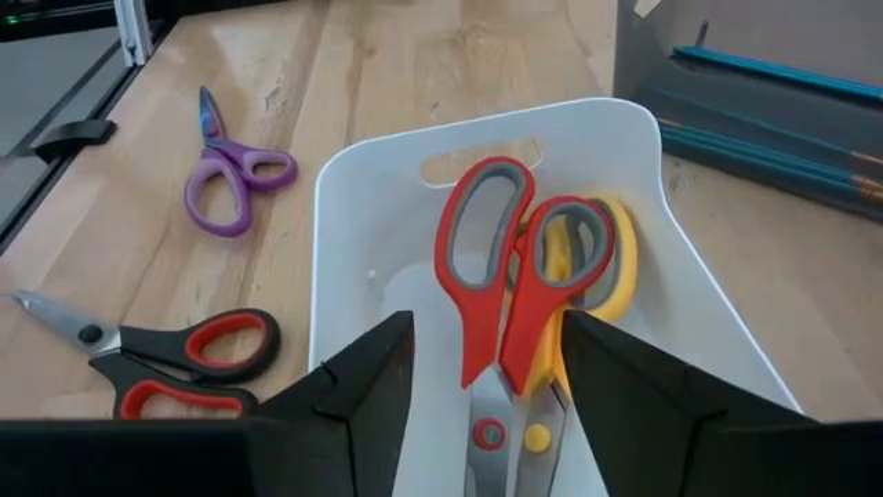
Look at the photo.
1. To center the gripper on the white tray at (351, 207), go left or right?
Left.
2. What distance separates the white tray at (351, 207) from the camera?
8 inches.
